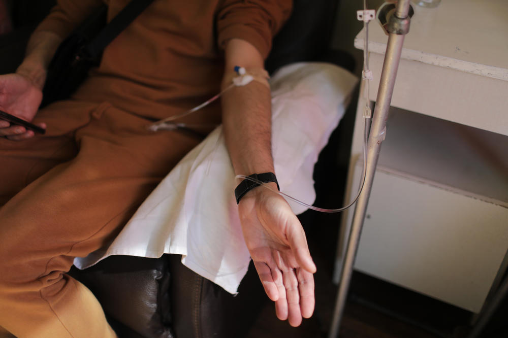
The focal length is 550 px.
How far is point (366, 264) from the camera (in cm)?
109.7
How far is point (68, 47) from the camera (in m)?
1.036
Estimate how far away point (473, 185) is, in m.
0.908
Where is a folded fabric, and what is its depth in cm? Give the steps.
Location: (212, 180)
Edges: (80, 268), (352, 75)
Size in pixels = sqrt((352 - 80)^2 + (268 - 75)^2) = 334 px
Actual size ≈ 52.0 cm
Distance = focal length * actual size / size in pixels = 550 * 52.0 / 334 = 85.6 cm
